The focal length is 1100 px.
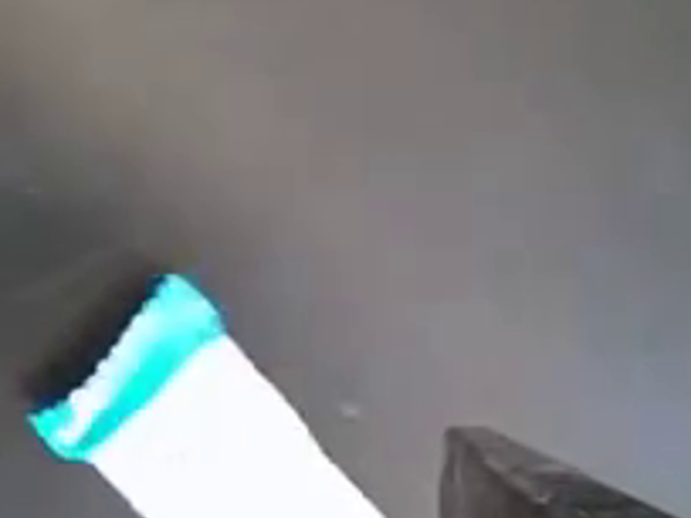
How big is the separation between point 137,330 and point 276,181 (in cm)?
3.4

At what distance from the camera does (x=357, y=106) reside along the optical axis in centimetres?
18.9

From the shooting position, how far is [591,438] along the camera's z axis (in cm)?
21.0

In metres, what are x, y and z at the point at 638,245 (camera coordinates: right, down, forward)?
(0.049, -0.002, 0.209)

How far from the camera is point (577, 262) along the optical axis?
0.674 ft

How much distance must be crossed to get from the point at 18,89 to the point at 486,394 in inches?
3.80

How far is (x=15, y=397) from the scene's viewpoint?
0.176 metres

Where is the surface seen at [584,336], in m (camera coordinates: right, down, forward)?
(0.040, 0.014, 0.207)

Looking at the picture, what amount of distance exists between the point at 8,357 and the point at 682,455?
0.404 ft

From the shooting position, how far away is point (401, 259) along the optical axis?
7.66 inches

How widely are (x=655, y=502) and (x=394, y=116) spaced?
3.41 inches

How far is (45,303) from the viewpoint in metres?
0.176

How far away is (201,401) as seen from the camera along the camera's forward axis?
18.0 cm

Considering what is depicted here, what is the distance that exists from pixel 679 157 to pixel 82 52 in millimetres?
105

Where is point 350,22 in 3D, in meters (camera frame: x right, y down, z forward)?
(0.000, -0.039, 0.187)

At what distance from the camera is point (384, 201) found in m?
0.192

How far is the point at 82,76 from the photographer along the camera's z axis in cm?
17.4

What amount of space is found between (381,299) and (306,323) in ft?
0.044
